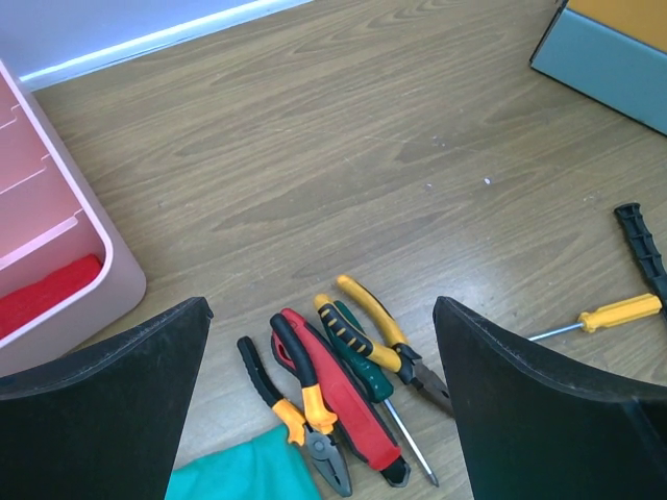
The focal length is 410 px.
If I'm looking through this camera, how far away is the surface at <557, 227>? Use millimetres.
384 mm.
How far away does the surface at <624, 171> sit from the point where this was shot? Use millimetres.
406 mm.
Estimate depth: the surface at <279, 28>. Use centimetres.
46.6 cm.
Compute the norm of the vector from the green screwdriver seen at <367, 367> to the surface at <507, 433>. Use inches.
9.3 in.
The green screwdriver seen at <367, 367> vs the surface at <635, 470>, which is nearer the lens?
The surface at <635, 470>.
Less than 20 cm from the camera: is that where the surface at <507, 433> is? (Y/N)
Y.
